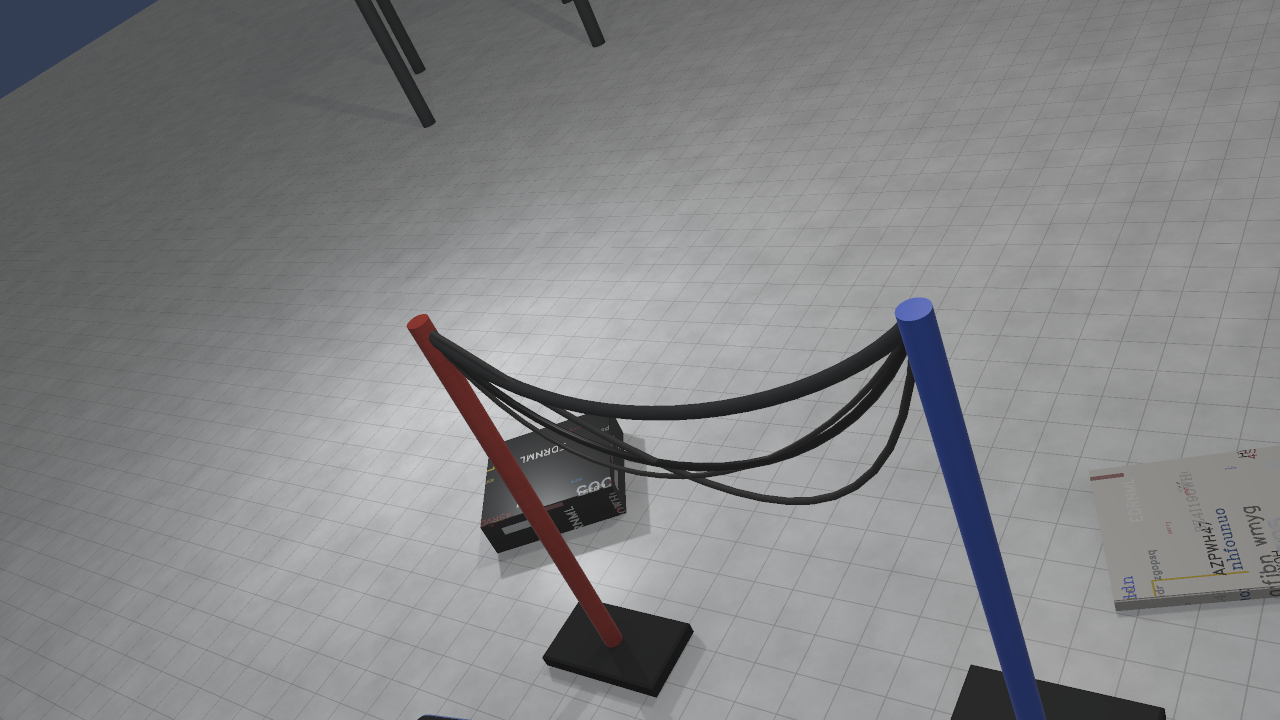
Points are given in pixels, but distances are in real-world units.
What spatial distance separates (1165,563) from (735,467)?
35.9cm

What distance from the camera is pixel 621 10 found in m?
2.31

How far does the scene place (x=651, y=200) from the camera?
1566 millimetres

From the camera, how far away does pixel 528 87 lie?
2.15m

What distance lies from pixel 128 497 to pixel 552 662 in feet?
2.67

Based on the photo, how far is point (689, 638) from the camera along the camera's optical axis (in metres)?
0.91

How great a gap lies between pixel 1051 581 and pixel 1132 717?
0.14 metres

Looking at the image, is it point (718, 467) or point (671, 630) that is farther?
point (671, 630)

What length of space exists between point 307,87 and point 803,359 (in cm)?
205.6

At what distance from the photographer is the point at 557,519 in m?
1.06

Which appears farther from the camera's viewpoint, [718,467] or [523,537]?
[523,537]

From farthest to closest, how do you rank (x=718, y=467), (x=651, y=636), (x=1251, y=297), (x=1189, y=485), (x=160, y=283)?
1. (x=160, y=283)
2. (x=1251, y=297)
3. (x=651, y=636)
4. (x=1189, y=485)
5. (x=718, y=467)

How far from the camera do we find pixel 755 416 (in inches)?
43.48

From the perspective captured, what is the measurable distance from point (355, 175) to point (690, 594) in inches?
56.59

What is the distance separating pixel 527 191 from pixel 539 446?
2.378 feet

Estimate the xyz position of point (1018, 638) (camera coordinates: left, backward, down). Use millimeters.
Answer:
(-221, -631, 162)

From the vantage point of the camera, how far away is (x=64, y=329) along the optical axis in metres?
2.06

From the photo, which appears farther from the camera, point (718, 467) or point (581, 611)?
point (581, 611)

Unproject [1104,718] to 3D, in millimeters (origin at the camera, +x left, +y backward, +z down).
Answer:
(-305, -711, 235)

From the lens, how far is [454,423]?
4.277 feet

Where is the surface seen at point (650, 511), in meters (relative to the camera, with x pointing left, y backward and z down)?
(-0.010, -1.053, 0.147)

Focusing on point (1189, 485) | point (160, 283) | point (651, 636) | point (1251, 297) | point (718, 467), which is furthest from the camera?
point (160, 283)

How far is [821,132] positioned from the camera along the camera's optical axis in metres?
1.53
